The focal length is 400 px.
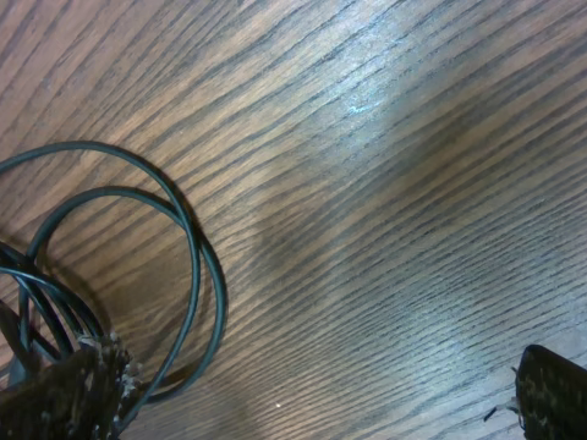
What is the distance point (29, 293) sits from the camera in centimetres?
19.9

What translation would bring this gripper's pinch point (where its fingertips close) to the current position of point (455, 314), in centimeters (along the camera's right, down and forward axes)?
(5.4, 0.2, 5.3)

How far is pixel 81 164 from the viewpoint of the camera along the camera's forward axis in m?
0.178

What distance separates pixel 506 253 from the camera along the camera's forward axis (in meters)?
0.135

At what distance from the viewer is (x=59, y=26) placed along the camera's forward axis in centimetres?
16.0

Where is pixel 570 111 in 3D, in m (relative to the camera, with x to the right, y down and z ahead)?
(0.087, -0.034, 0.116)

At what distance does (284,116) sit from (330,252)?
0.178 ft

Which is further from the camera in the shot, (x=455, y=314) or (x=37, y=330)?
(x=37, y=330)

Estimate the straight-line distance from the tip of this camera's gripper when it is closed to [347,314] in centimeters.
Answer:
6.8

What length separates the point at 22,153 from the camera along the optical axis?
0.184 meters

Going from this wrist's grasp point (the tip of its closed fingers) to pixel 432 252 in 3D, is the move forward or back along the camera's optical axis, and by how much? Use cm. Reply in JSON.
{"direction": "forward", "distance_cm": 4.8}

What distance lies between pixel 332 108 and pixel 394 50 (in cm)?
2.8

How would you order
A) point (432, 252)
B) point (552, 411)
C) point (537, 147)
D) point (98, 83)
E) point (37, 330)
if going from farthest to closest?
point (37, 330) → point (98, 83) → point (432, 252) → point (537, 147) → point (552, 411)

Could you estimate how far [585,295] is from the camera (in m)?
0.131

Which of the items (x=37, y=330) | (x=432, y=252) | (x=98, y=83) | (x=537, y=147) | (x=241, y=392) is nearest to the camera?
(x=537, y=147)

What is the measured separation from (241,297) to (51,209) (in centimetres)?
9.7

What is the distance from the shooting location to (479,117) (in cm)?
12.5

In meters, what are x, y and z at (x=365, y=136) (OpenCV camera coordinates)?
(0.025, -0.029, 0.138)

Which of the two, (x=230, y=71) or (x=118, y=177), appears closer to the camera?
(x=230, y=71)

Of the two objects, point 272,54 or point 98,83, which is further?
point 98,83

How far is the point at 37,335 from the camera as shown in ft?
0.717

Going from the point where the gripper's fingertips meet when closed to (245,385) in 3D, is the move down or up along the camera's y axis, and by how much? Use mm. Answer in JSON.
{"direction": "down", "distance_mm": 44}

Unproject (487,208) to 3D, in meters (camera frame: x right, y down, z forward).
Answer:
(0.067, -0.004, 0.132)

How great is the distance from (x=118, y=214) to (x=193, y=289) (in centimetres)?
4.7

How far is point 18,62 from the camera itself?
17.1 cm

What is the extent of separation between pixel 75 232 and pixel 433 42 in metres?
0.172
